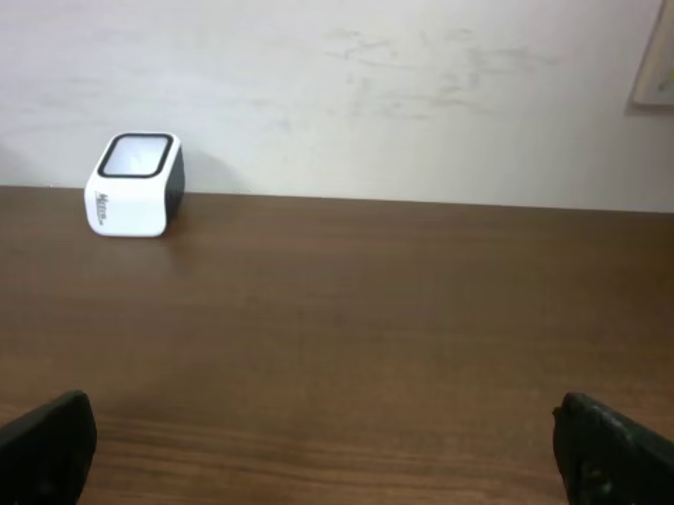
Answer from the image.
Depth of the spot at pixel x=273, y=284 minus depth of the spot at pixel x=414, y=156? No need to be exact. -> -15 centimeters
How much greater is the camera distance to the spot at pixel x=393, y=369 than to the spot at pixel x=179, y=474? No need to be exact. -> 8 centimeters
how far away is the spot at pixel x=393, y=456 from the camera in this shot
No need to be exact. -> 28 centimeters
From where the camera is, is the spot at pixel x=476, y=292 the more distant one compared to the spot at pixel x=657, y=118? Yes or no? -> no
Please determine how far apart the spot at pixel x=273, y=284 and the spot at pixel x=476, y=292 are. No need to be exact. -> 20 centimeters
